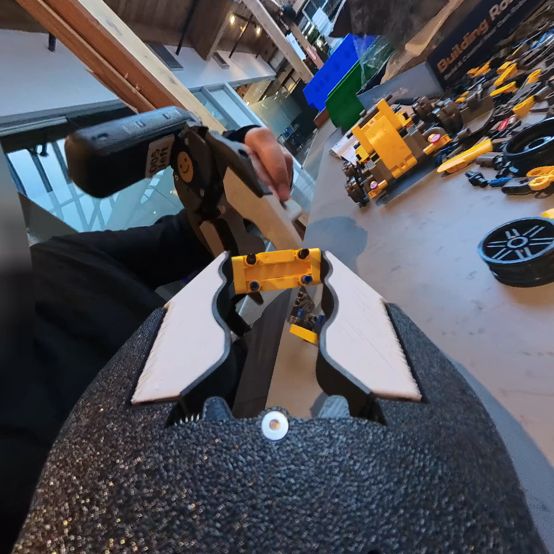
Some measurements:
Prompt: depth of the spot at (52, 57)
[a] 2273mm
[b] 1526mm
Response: a

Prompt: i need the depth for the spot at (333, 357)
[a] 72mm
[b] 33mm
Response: a

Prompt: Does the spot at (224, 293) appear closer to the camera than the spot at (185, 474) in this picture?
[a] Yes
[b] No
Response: b

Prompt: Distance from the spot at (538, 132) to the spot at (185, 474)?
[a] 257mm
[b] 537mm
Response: a

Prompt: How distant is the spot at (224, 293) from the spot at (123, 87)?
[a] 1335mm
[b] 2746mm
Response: a

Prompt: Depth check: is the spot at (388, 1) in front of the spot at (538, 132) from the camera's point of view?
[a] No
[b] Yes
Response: a

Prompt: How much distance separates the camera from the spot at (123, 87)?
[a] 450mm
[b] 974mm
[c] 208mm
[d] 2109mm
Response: b

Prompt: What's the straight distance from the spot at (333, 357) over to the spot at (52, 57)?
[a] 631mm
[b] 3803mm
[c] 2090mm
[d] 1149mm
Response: b

